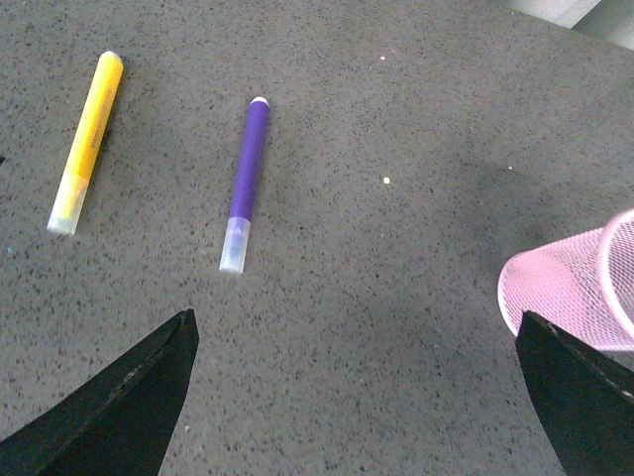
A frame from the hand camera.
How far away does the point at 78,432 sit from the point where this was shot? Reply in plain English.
The z-distance from the camera to the point at 78,432 is 60 mm.

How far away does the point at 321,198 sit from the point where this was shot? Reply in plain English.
The z-distance from the camera to the point at 321,198 is 295 mm.

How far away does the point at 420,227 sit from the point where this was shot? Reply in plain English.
The z-distance from the camera to the point at 420,227 is 306 mm.

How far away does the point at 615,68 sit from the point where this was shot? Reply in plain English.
The z-distance from the camera to the point at 615,68 is 420 mm.

